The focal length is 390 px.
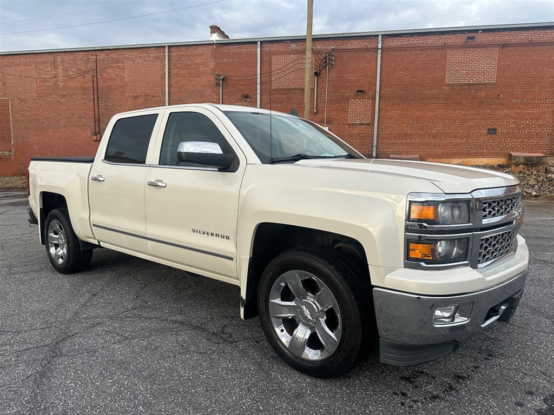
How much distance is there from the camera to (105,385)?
97.8 inches

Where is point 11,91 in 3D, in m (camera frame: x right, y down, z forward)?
(-14.14, -6.21, 20.56)

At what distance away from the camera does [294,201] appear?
2.52 m

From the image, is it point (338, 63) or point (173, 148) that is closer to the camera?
point (173, 148)

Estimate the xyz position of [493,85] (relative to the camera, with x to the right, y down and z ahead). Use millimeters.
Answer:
(8951, -5062, 15945)

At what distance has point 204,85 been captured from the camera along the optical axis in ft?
60.6

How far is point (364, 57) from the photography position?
16.8 meters

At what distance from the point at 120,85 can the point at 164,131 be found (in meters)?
17.9

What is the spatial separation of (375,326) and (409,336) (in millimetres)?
268

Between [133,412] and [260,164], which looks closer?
[133,412]

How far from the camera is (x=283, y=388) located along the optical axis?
2467 mm

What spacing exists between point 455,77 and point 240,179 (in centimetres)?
1622

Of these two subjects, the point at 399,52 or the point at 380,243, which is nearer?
the point at 380,243

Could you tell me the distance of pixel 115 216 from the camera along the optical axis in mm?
3947

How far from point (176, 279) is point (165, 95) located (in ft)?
52.9

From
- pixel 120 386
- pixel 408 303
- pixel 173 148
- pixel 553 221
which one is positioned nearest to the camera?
pixel 408 303

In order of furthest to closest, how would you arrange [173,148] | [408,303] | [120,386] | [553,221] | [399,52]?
[399,52], [553,221], [173,148], [120,386], [408,303]

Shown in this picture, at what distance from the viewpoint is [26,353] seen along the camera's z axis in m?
2.89

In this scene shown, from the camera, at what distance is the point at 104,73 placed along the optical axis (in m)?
19.4

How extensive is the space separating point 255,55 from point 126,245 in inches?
619

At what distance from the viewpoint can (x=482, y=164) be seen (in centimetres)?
1639

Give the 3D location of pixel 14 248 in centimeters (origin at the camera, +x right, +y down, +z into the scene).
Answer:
(-420, 65, 617)

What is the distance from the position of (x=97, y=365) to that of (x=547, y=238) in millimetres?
7510
